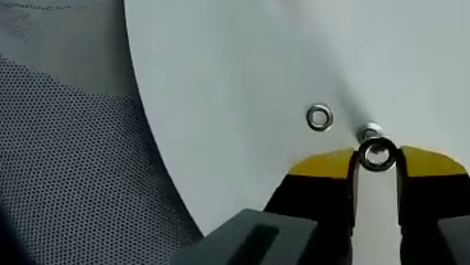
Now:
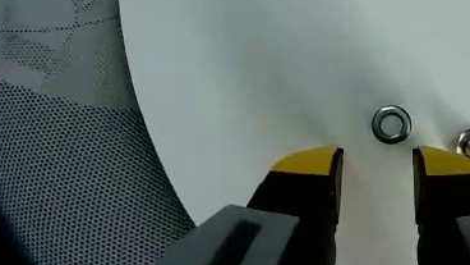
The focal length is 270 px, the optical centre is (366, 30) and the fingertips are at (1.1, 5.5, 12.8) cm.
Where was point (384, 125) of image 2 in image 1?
[314, 117]
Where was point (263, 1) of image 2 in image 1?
[242, 21]
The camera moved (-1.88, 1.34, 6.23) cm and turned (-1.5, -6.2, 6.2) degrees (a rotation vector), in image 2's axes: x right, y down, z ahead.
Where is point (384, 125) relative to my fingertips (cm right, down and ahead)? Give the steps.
Match in image 1: (314, 117)
Lens distortion: too large to triangulate
Depth by eye ~ 13.0 cm
Right of the camera ~ 0.9 cm
Down from the camera ~ 4.8 cm
Offset = (right, down, depth) - fingertips = (0.9, 4.8, 13.0) - (1.1, 5.5, 12.8) = (-0.2, -0.7, 0.2) cm
Between the fingers? yes
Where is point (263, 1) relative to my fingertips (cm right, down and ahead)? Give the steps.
Match in image 1: (242, 21)
Lens distortion: noticeable, but triangulation still works here
With the camera's turn undone = (242, 21) rotated by (1.5, 6.2, -6.2) degrees = (275, 26)
Shift in y = 26 - 1 = 25 px
Pixels from centre = 26 - 30 = -4 px
Depth = (focal length * move down - pixels from centre * move ahead) / shift = (270 * 1.34 - (-4) * 6.23) / 25 = (361.8 - (-24.92)) / 25 = 386.72 / 25 = 15.5 cm
Right of the camera ~ -6.2 cm
Down from the camera ~ -1.8 cm
Offset = (right, down, depth) - fingertips = (-6.2, -1.8, 15.5) - (1.1, 5.5, 12.8) = (-7.3, -7.3, 2.7) cm
Between the fingers? no
